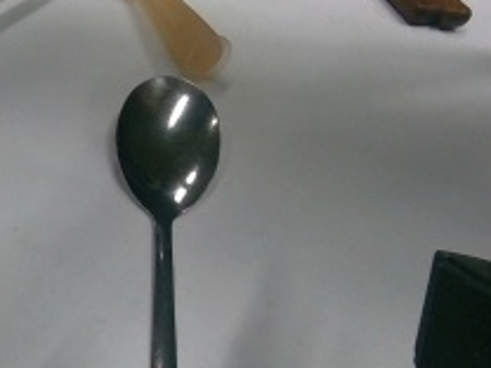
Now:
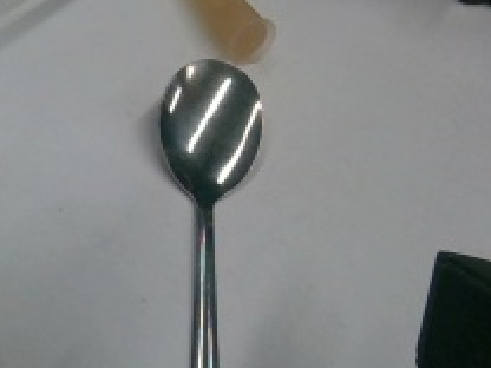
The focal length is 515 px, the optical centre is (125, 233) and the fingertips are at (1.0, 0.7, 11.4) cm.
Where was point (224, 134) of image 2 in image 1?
[181, 151]
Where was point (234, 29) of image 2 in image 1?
[191, 46]
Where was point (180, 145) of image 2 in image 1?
[138, 163]
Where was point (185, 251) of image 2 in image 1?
[144, 269]
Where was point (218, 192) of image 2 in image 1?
[176, 210]
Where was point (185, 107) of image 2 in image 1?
[142, 124]
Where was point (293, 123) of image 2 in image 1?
[250, 138]
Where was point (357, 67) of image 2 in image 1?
[310, 83]
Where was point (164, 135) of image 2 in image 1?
[121, 153]
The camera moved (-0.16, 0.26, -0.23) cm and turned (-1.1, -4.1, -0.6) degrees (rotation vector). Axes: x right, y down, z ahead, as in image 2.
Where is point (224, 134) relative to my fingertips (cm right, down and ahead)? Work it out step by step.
Same point in image 1: (181, 151)
Lens distortion: small
Without the rotation = (181, 151) rotated by (1.1, 4.1, 0.6) degrees = (220, 141)
Parallax in y = 141 − 134 = 7 px, too small to triangulate
Depth ≈ 17.4 cm
Right of the camera = (x − centre x) × depth ÷ focal length = (224 − 125) × 17.4 ÷ 515 = 3.3 cm
Down from the camera = (y − centre y) × depth ÷ focal length = (134 − 233) × 17.4 ÷ 515 = -3.3 cm
From the fingertips = (right, down, depth) − fingertips = (3.3, -3.3, 17.4) − (1.0, 0.7, 11.4) = (2.3, -4.0, 6.0) cm
Would closing now pinch that exact spot? no
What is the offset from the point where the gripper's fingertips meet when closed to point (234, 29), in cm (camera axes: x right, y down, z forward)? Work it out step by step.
Same point in image 1: (191, 46)
Lens distortion: small
Without the rotation = (191, 46) rotated by (1.1, 4.1, 0.6) degrees = (232, 33)
Parallax in y = 33 − 29 = 4 px, too small to triangulate
Depth ≈ 20.8 cm
Right of the camera = (x − centre x) × depth ÷ focal length = (234 − 125) × 20.8 ÷ 515 = 4.4 cm
Down from the camera = (y − centre y) × depth ÷ focal length = (29 − 233) × 20.8 ÷ 515 = -8.2 cm
From the fingertips = (right, down, depth) − fingertips = (4.4, -8.2, 20.8) − (1.0, 0.7, 11.4) = (3.4, -8.9, 9.4) cm
Would closing now pinch that exact spot? no
